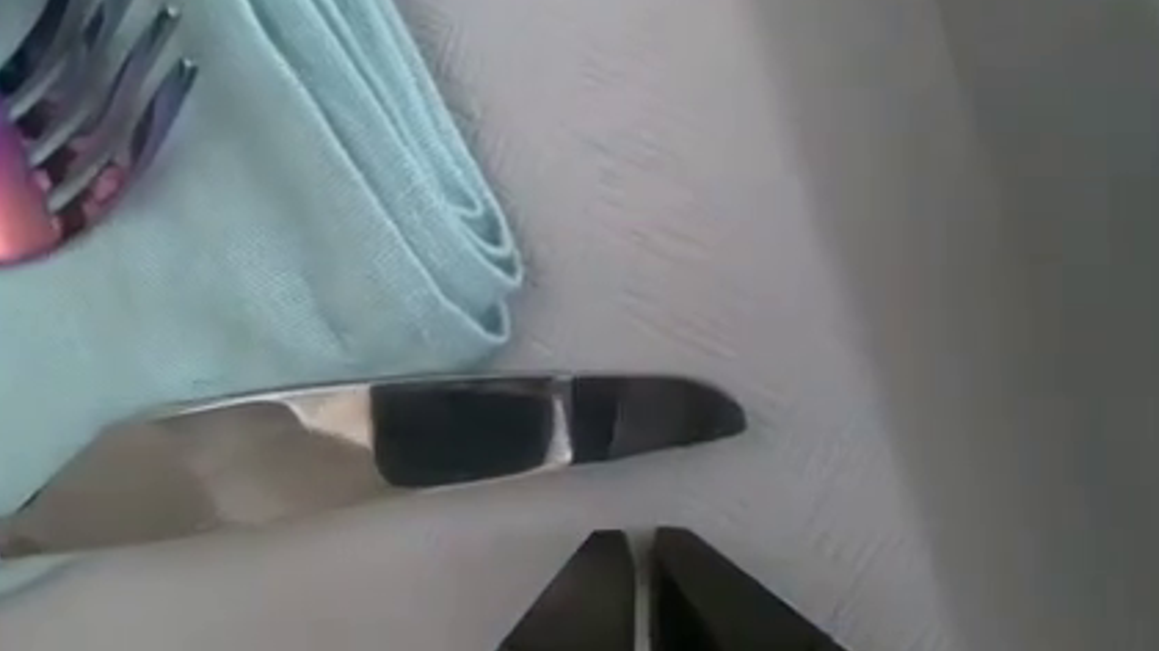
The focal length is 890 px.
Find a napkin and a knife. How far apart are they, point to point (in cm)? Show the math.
Napkin: at (302, 260), depth ≈ 10.8 cm
Knife: at (246, 462), depth ≈ 11.9 cm
Offset in the image plane ≈ 2.7 cm
Depth offset = 11.9 − 10.8 = 1.1 cm
Total distance = √(offset in the image plane² + depth offset²) = √(2.7² + 1.1²) = 2.9 cm
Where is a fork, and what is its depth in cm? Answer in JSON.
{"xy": [31, 155], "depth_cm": 11.6}
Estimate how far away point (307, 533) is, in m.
0.120
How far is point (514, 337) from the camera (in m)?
0.106
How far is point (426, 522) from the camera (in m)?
0.115
